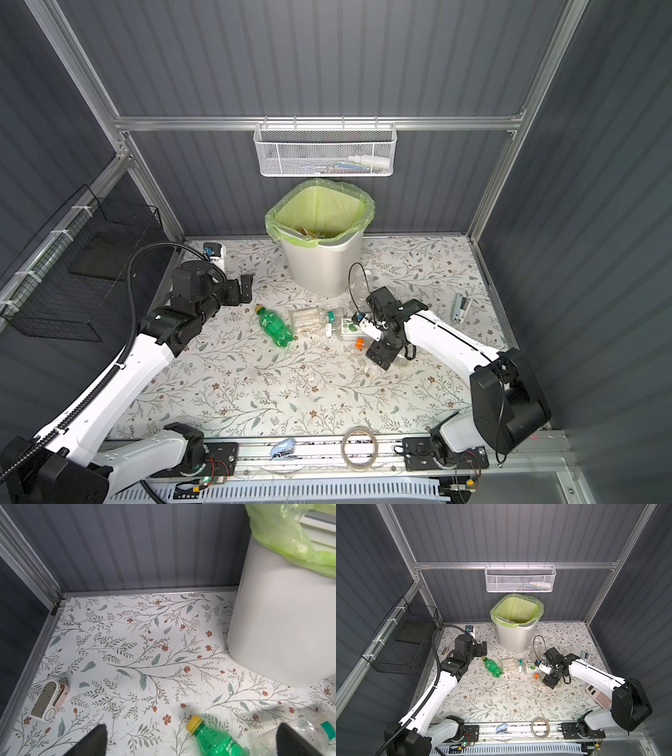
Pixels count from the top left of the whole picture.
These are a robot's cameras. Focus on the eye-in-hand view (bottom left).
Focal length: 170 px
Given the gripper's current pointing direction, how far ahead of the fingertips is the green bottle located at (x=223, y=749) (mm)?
95 millimeters

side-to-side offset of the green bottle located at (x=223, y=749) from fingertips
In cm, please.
right: 5 centimeters

